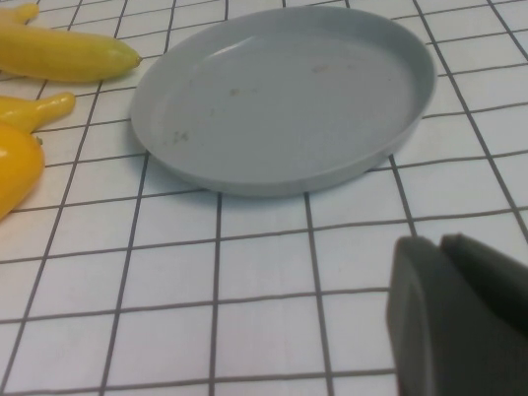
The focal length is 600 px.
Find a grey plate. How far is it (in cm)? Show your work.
Pixel: (284, 100)
Endpoints: (134, 128), (435, 75)
Size in the image = sqrt((435 - 134)^2 + (128 - 75)^2) = 306 px
Actual size ≈ 18.4 cm
Depth = focal length * actual size / size in the image = 600 * 18.4 / 306 = 36.1 cm
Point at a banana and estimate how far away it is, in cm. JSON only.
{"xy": [23, 50], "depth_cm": 45.8}
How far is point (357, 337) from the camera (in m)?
0.257
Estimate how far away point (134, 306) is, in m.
0.293
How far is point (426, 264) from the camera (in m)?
0.103
